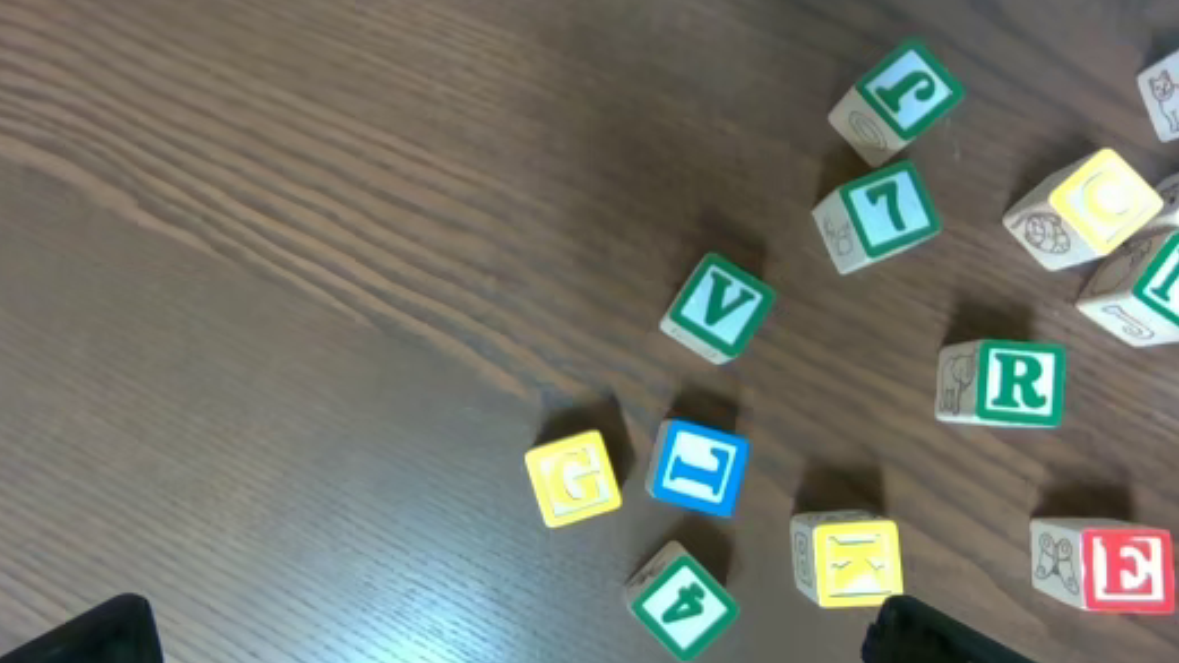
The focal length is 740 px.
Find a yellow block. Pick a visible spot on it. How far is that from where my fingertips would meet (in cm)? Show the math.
Where the fingertips would meet: at (498, 641), depth ≈ 9.5 cm
Yellow block: at (573, 478), depth ≈ 27.6 cm
Ahead = object depth − fingertip depth = 27.6 − 9.5 = 18.1 cm
Right of the fingertips ≈ 2.6 cm
Down from the fingertips ≈ 0.3 cm
Total distance = √(ahead² + right² + down²) = √(18.1² + 2.6² + 0.3²) = 18.3 cm
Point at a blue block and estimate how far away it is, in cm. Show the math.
Position in the image: (698, 467)
Edges: (655, 456), (741, 479)
Apparent size = √((741 − 655)² + (479 − 456)²) = 89 px
Physical size ≈ 3.2 cm
Distance from the camera = focal length × physical size / apparent size = 740 × 3.2 / 89 = 26.6 cm
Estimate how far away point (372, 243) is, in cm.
31.8
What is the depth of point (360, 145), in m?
0.321
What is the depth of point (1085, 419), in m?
0.288
